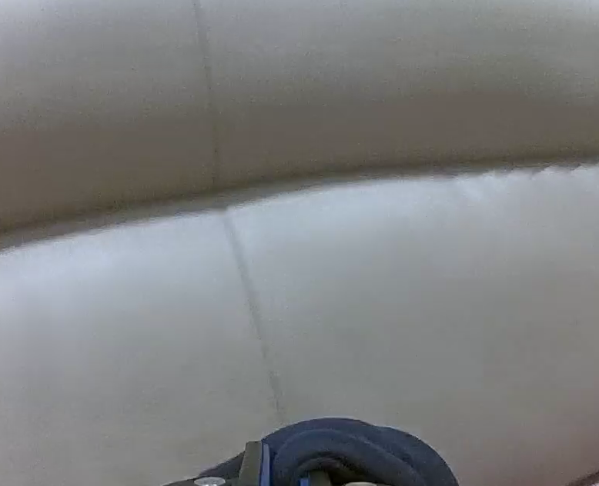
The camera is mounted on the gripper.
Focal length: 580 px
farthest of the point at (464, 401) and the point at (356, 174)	the point at (356, 174)
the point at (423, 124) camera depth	56 cm
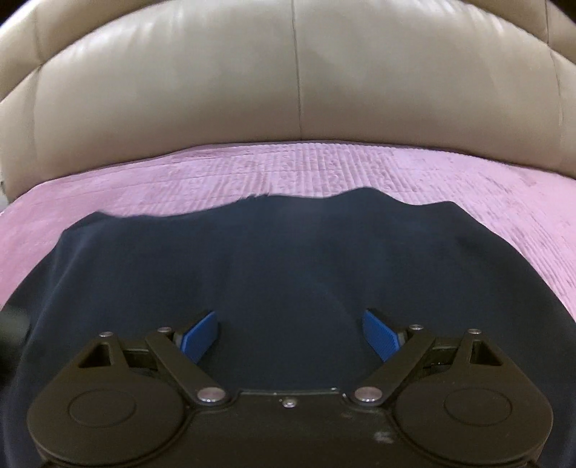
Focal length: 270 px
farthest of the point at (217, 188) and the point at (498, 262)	the point at (217, 188)
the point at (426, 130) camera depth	41 cm
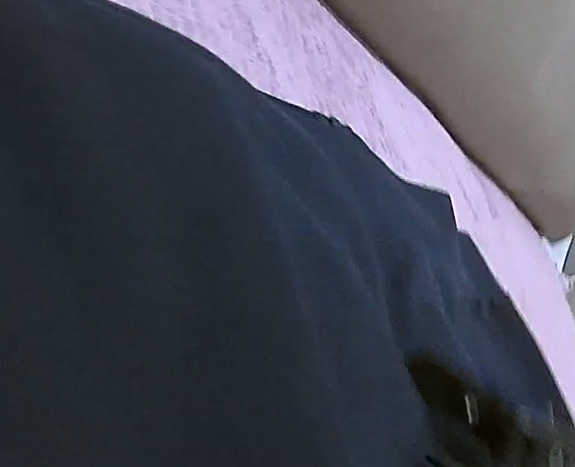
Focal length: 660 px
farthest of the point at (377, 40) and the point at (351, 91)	the point at (377, 40)
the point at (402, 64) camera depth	63 cm
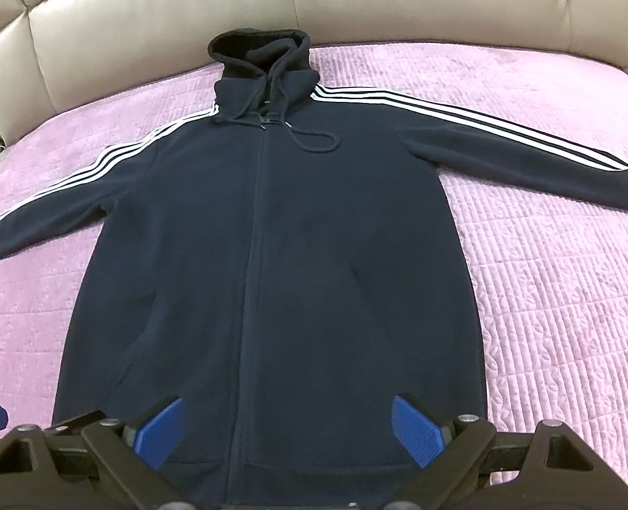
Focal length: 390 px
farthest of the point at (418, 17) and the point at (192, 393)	the point at (418, 17)
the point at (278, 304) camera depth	41 cm
